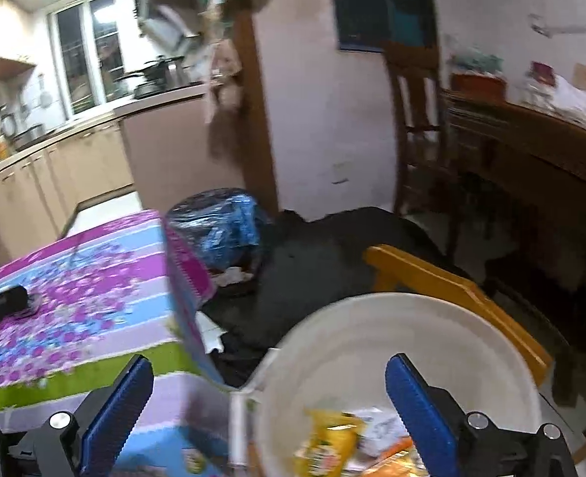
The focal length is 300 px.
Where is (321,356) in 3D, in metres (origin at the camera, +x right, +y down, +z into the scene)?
(0.031, 0.124, 0.304)

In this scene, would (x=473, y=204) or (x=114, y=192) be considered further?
(x=114, y=192)

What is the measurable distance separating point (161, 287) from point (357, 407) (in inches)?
12.55

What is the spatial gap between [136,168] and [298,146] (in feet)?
2.41

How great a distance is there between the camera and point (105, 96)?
2.51 meters

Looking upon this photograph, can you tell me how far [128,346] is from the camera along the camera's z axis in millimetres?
295

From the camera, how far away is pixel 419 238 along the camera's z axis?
1.23 m

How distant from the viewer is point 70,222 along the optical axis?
83.38 inches

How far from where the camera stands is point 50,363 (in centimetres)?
26.5

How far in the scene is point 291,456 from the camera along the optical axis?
0.27m

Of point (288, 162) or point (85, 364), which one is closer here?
point (85, 364)

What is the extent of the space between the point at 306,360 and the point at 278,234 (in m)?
0.92

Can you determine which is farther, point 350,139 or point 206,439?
point 350,139

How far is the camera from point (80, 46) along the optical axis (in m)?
2.10

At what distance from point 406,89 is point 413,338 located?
1.38 meters

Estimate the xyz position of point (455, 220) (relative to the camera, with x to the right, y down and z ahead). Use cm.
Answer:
(70.3, -9.4, 117.4)

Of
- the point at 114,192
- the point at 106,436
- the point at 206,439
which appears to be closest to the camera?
the point at 106,436

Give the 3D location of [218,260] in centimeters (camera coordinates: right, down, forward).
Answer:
(-27.5, 7.9, 108.5)

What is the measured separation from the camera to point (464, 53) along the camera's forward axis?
4.043 feet

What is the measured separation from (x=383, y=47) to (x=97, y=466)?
1.58 metres

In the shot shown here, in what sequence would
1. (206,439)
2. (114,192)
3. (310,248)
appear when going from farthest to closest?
(114,192), (310,248), (206,439)

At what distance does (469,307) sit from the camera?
0.956ft

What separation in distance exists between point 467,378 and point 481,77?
1550 mm
